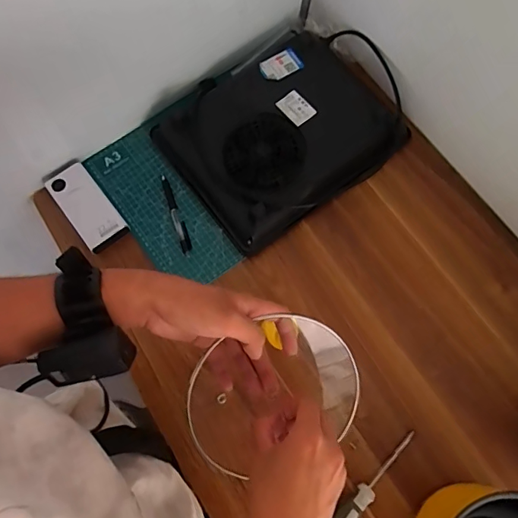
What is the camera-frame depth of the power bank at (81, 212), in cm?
70.5
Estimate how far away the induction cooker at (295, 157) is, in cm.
72.8
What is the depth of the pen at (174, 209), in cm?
70.3
